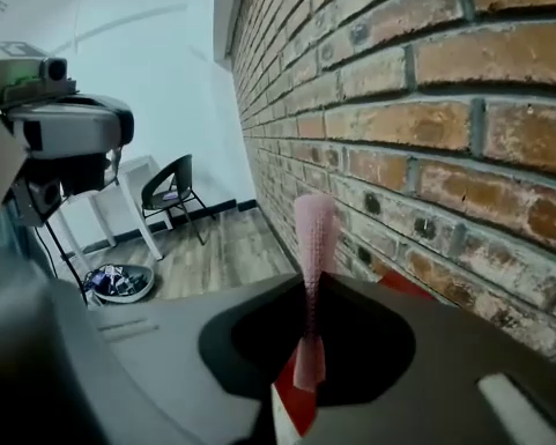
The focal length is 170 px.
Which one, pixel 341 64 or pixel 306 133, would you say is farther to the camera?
pixel 306 133

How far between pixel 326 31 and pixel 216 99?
154.3cm

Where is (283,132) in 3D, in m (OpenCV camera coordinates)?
(0.010, -0.268, 0.478)

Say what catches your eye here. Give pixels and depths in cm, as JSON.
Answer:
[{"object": "cloth", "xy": [312, 236], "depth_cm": 10.6}, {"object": "red box", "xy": [409, 288], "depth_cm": 17.4}]

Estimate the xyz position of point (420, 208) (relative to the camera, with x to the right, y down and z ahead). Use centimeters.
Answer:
(15.9, -1.0, 15.7)

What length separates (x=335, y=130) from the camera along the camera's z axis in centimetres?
24.8

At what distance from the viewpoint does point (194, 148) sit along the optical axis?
1.53 metres

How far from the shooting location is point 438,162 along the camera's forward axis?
4.55 inches

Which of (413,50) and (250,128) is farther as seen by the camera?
(250,128)

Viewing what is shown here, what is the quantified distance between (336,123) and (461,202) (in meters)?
0.21

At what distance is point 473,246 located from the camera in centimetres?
10.7

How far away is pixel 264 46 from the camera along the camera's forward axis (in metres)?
0.40

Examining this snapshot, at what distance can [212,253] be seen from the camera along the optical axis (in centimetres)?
129.5

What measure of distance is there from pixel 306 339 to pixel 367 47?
0.986 ft

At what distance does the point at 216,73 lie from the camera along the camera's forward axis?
3.961 ft

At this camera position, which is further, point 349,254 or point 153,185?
point 153,185

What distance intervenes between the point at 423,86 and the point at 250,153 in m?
1.33

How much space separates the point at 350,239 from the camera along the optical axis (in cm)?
33.2
